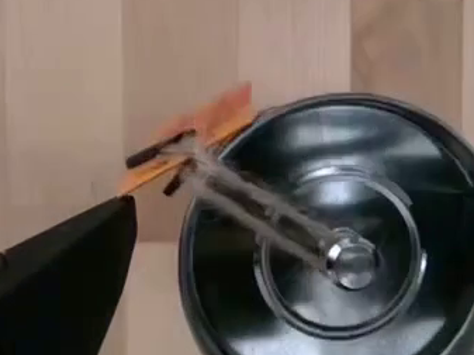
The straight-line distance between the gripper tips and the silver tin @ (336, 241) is 0.5 inches.
